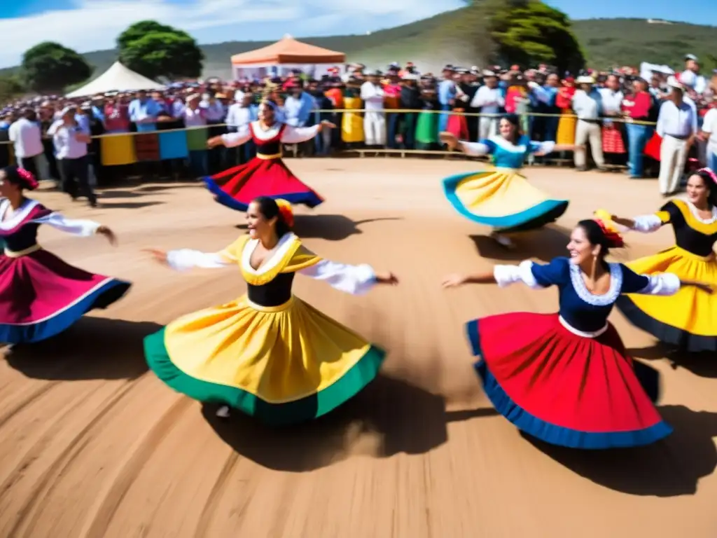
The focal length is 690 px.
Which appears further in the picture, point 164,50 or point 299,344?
point 164,50

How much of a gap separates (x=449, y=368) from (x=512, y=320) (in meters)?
1.08

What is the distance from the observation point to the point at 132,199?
1159cm

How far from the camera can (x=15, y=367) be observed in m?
5.25

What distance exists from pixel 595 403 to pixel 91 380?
11.5 feet

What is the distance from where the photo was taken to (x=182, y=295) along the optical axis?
22.0ft

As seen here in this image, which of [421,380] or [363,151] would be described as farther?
[363,151]

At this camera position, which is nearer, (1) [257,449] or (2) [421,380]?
(1) [257,449]

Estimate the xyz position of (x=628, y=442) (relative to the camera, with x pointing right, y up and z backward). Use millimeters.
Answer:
(1503, -965, -3828)

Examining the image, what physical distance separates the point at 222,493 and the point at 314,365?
923 millimetres

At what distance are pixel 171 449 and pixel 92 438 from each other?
0.55 metres

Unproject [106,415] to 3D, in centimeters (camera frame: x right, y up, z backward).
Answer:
(-170, -98, -462)

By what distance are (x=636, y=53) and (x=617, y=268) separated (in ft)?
183

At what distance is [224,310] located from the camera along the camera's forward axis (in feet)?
14.4

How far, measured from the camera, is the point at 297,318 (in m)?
4.39

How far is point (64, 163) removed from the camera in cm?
1102

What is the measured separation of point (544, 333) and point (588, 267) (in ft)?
1.59

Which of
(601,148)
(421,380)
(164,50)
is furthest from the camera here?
(164,50)

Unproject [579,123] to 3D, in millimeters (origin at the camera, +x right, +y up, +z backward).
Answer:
(4368, 2873, -13594)

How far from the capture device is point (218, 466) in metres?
4.11

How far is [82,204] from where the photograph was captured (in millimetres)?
11180

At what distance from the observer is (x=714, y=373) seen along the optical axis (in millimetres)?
5363

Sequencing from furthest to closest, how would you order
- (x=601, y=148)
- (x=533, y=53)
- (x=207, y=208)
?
1. (x=533, y=53)
2. (x=601, y=148)
3. (x=207, y=208)
